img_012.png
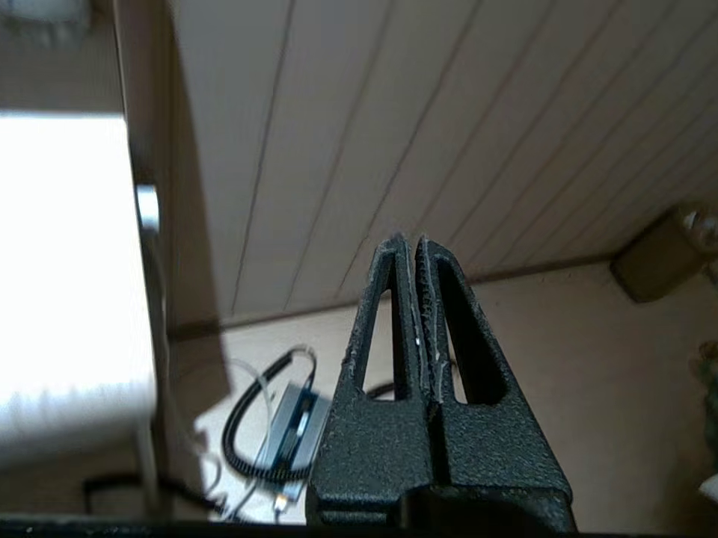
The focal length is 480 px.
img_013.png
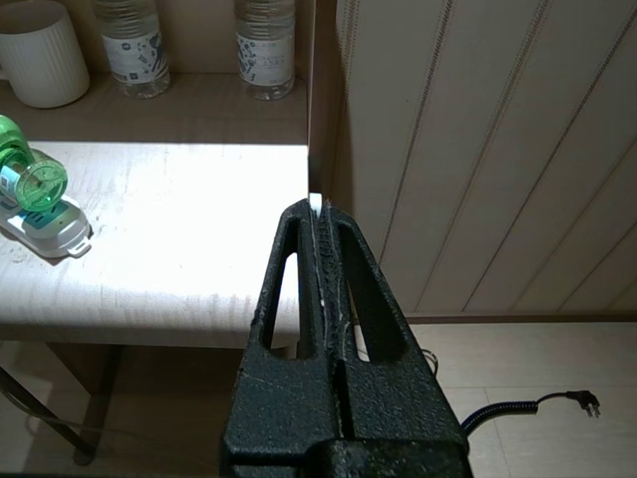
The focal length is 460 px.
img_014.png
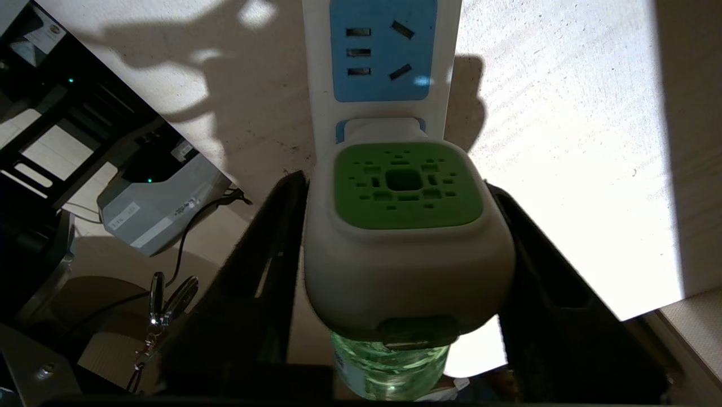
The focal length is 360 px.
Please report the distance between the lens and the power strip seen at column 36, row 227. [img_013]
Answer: 36.4 centimetres
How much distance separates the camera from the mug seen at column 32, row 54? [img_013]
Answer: 47.8 centimetres
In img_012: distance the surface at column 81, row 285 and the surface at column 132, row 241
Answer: 4.3 centimetres
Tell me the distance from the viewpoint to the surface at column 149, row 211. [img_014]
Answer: 84.1 centimetres
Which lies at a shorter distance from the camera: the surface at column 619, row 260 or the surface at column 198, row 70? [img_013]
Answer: The surface at column 198, row 70
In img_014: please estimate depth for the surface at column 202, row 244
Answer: 129.6 centimetres
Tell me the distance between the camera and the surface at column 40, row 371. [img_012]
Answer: 25.1 centimetres
